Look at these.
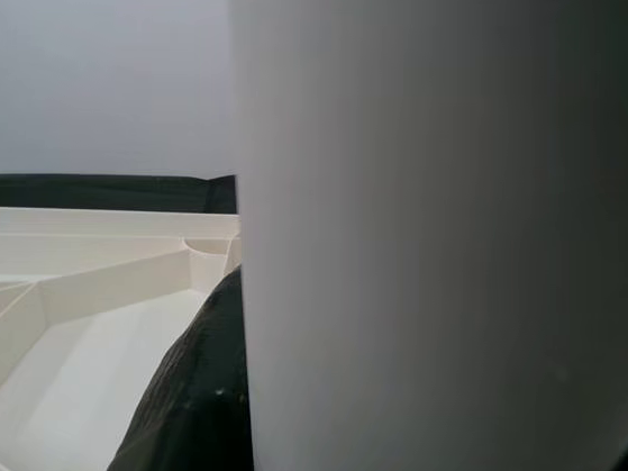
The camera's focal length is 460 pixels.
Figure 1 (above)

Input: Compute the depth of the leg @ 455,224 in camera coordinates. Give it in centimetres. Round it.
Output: 5 cm
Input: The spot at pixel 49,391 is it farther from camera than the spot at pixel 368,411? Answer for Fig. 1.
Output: yes
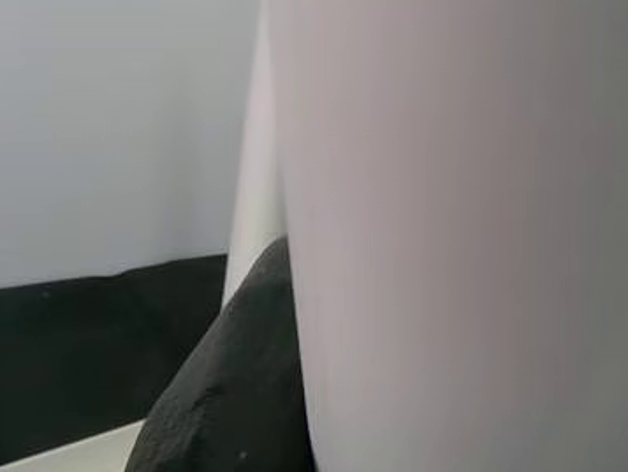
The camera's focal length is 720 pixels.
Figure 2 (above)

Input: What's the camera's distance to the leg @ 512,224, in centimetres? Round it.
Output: 6 cm
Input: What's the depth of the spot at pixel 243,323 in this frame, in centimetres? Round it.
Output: 7 cm
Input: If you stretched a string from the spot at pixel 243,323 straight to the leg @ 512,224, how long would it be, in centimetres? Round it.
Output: 3 cm
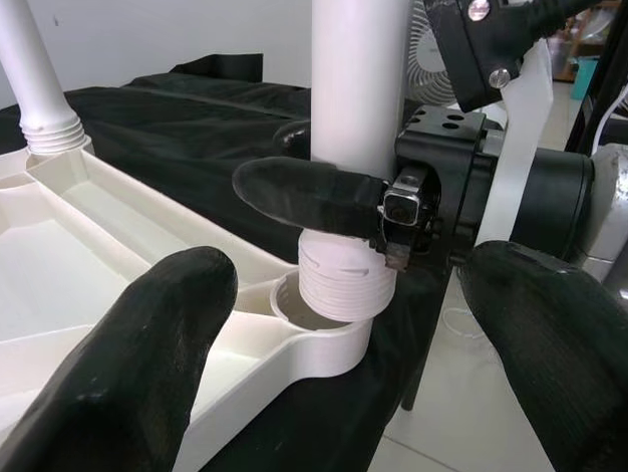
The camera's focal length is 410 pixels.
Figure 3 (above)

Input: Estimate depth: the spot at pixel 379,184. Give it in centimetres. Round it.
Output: 14 cm
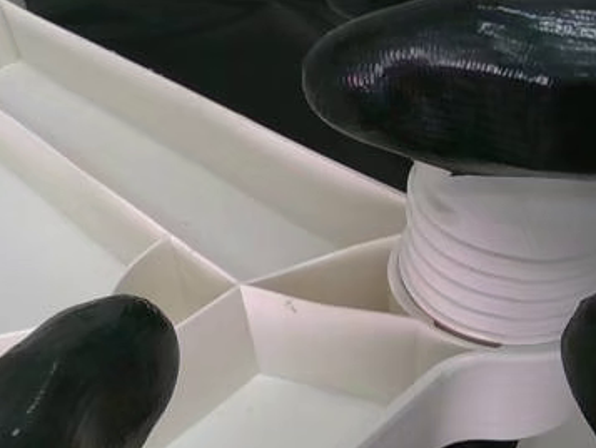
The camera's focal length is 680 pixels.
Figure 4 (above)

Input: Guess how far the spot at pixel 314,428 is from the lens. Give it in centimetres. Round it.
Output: 17 cm
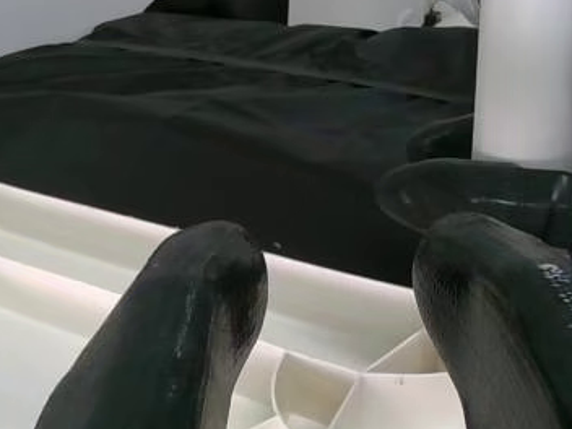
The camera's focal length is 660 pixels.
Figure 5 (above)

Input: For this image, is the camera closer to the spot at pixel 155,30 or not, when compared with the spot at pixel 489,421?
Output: no
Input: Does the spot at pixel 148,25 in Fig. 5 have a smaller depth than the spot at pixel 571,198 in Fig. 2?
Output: no
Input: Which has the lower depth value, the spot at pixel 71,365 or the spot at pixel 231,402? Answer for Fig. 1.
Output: the spot at pixel 231,402
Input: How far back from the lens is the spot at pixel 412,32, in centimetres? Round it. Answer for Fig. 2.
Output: 5 cm
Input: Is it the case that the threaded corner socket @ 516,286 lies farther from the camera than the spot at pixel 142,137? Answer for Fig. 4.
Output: no
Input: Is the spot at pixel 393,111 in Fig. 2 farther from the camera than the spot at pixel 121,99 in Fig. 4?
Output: no
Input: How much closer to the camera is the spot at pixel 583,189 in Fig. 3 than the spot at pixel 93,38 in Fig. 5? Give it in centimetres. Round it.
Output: 60 cm
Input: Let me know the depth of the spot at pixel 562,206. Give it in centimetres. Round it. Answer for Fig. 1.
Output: 5 cm
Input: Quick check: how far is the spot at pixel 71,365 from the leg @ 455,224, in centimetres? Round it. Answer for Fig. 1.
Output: 28 cm
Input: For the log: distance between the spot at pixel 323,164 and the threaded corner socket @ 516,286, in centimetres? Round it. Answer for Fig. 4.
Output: 9 cm
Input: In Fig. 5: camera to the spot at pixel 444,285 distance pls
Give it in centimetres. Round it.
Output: 9 cm
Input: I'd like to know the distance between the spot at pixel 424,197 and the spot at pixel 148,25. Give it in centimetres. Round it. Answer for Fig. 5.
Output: 61 cm
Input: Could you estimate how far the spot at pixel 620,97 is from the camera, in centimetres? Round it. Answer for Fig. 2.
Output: 5 cm
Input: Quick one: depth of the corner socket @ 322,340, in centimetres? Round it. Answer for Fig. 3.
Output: 21 cm
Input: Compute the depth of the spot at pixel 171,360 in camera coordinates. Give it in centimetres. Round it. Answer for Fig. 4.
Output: 10 cm
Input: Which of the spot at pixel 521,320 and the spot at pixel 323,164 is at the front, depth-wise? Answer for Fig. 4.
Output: the spot at pixel 521,320
